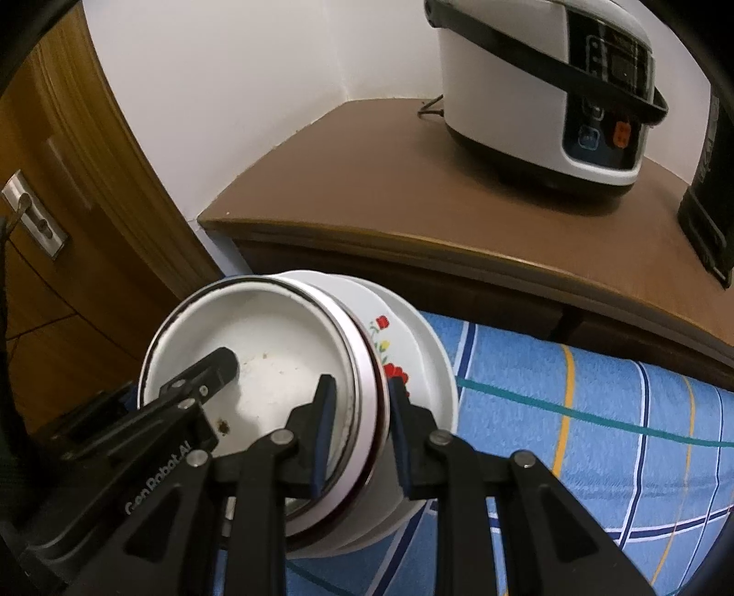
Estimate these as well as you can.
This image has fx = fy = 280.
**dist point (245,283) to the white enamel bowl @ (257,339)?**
3.8 centimeters.

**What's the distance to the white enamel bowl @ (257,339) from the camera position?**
14.7 centimeters.

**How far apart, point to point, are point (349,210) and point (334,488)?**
19.4 centimeters.

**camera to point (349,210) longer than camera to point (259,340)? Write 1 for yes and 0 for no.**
1

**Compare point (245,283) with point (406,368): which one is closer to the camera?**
Point (245,283).

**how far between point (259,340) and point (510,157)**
21.7 centimeters.

